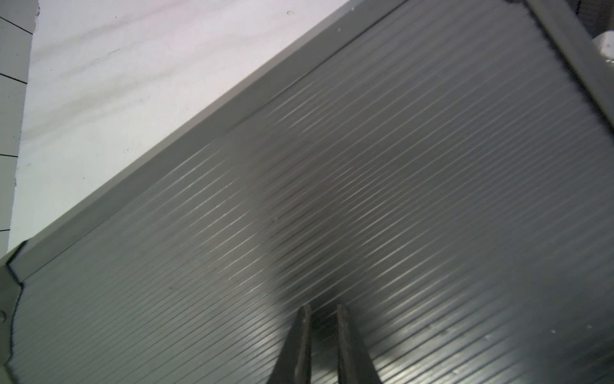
Prompt: Point (434,129) or point (192,29): which one is nearer the camera? Reply in plain English.
Response: Point (434,129) is closest.

Prompt: What's the depth to point (396,144)? Reply in plain English.
Response: 3.8 inches, roughly.

Prompt: Determine the distance from point (192,29) to point (434,129). Reply in plain English.
Response: Best guess: 8.7 inches.

Prompt: What distance separates point (530,115) from the camera? Reply in plain English.
Response: About 3.6 inches from the camera.

Prompt: What's the distance to point (285,305) from the camera position? Reply in plain English.
Response: It's about 3.8 inches away.

Prompt: I'd like the distance from the camera to point (350,266). Reply in plain English.
Response: 3.7 inches or so.

Prompt: I want to know how far point (363,294) is from the camera. Reply in plain English.
Response: I'd estimate 3.7 inches.

Prompt: What's the as-the-crow-flies distance from point (396,144) to point (350,266)? Reply in plain English.
Response: That's roughly 2.2 inches.

